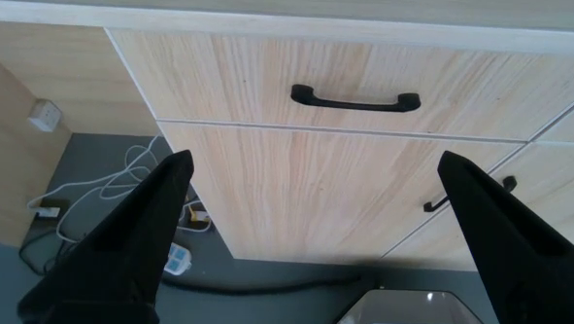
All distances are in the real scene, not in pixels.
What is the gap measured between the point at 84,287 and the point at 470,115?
363 mm

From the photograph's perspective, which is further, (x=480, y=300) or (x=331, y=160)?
(x=480, y=300)

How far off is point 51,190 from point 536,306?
1332mm

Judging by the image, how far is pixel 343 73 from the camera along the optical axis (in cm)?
29.3

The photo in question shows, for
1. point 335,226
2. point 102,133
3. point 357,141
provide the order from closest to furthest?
point 357,141 < point 335,226 < point 102,133

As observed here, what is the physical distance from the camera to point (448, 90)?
0.304 m

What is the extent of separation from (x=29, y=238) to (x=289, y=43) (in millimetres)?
1165

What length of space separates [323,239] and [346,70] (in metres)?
0.544

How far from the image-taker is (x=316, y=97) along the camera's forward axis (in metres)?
0.315

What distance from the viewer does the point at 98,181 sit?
43.94 inches

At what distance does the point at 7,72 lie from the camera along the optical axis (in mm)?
964

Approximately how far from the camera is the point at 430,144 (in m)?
0.387

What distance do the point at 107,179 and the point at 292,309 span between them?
2.498ft

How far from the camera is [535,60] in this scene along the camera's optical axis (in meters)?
0.267

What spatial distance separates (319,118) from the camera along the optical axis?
0.356 m

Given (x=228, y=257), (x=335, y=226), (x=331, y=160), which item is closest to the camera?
(x=331, y=160)

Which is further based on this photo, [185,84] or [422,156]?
[422,156]

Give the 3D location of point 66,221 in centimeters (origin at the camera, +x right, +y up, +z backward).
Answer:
(-71.4, -19.3, -105.5)

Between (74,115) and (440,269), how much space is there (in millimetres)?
1325

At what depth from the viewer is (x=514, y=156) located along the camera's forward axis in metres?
0.398

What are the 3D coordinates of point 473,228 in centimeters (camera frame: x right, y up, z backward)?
(6.4, -2.3, -10.7)

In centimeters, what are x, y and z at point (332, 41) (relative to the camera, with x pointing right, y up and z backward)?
(3.7, 9.7, -26.2)

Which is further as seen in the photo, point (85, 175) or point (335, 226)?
point (85, 175)
